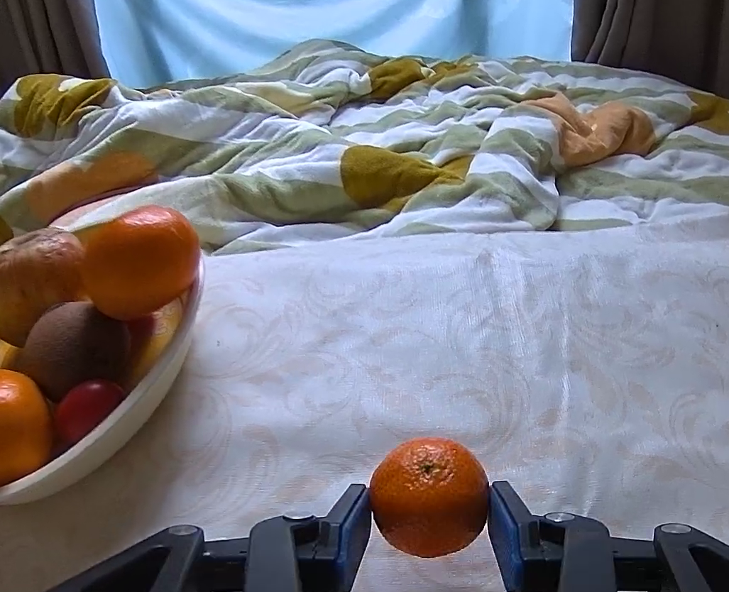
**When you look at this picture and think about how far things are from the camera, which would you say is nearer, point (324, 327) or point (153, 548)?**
point (153, 548)

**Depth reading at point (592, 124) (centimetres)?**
75.8

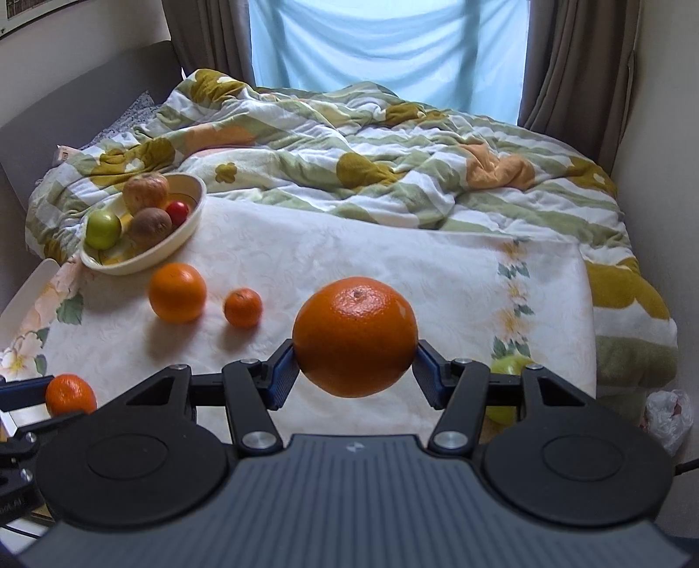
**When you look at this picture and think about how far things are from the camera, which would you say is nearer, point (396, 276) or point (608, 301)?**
point (396, 276)

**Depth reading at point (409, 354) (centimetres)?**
12.4

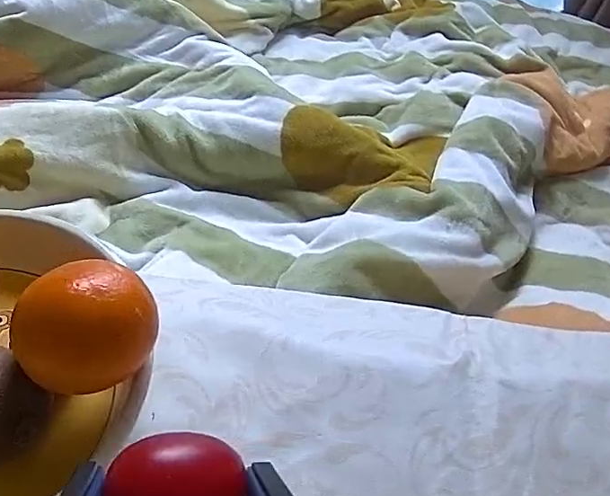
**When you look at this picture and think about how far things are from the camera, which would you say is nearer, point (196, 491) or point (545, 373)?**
point (196, 491)

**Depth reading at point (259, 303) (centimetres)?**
33.9

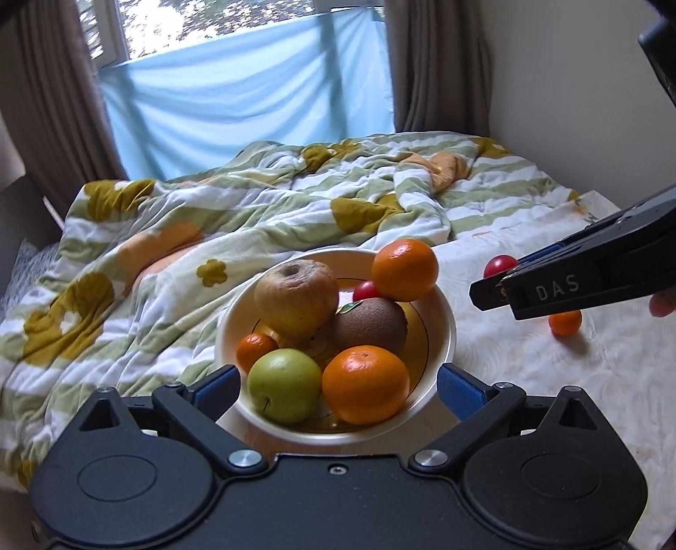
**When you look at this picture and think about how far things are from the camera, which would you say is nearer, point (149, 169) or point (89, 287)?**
point (89, 287)

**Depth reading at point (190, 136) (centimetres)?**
116.5

